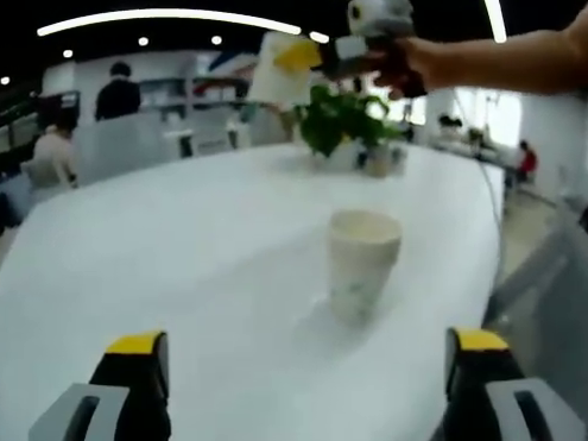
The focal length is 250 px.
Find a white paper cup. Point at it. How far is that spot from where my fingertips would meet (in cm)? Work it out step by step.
Where the fingertips would meet: at (292, 323), depth ≈ 12.4 cm
White paper cup: at (365, 237), depth ≈ 22.6 cm
Ahead = object depth - fingertip depth = 22.6 - 12.4 = 10.2 cm
Right of the fingertips ≈ 6.4 cm
Down from the fingertips ≈ -4.0 cm
Straight-line distance = √(ahead² + right² + down²) = √(10.2² + 6.4² + (-4.0)²) = 12.7 cm
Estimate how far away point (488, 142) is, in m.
2.269
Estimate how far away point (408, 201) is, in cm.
61.1
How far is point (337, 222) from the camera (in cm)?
24.3
